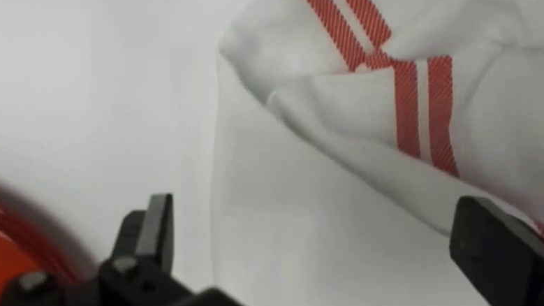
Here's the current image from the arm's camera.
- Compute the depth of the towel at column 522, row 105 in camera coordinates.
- around 251 millimetres
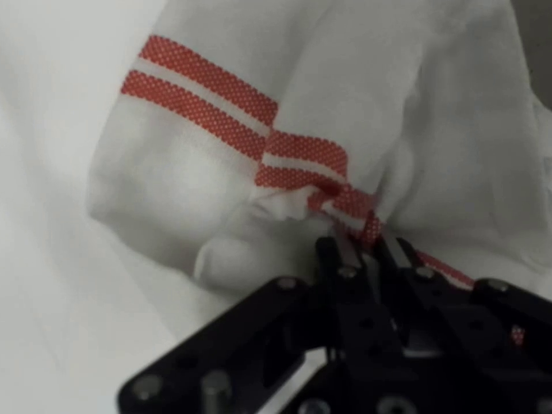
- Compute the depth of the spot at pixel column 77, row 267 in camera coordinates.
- around 186 millimetres
